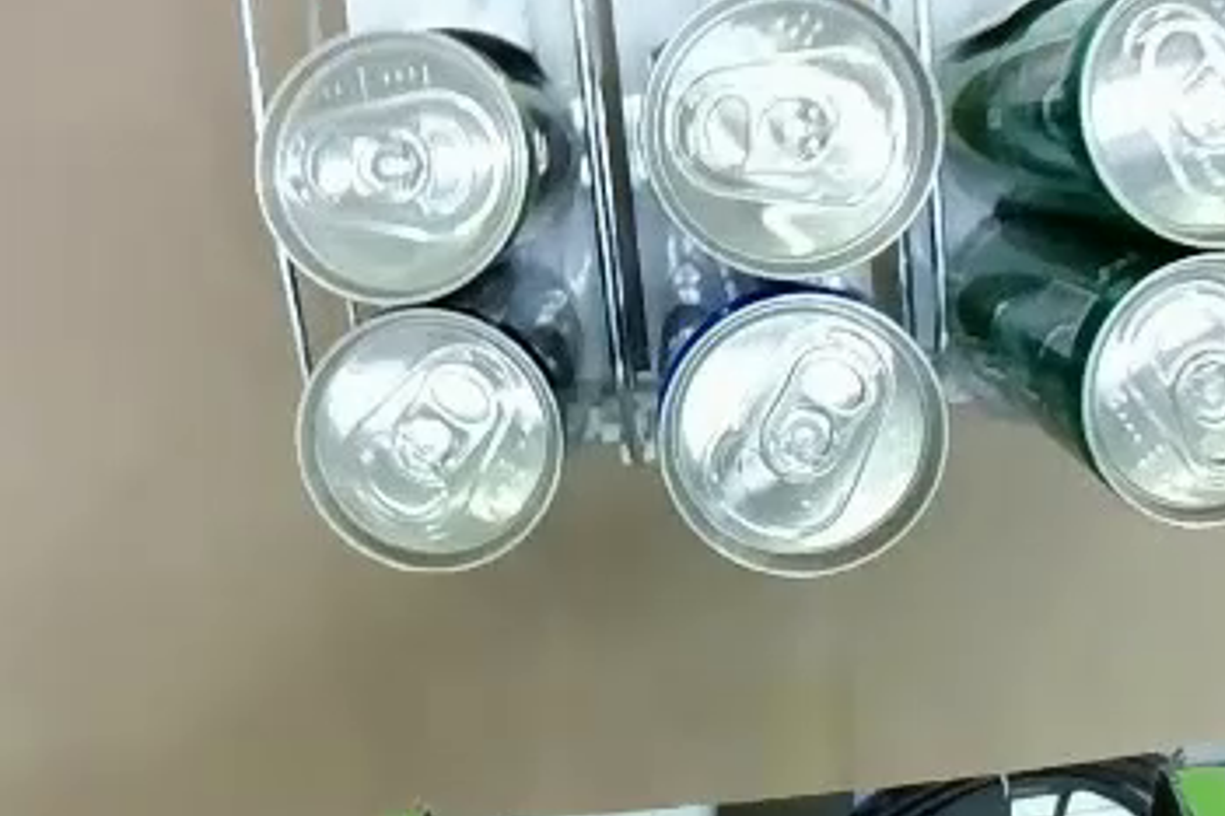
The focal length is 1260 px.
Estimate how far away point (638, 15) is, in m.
0.33
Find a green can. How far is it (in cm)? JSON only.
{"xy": [1177, 369], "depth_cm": 22.2}
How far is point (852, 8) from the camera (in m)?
0.20
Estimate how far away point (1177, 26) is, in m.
0.20
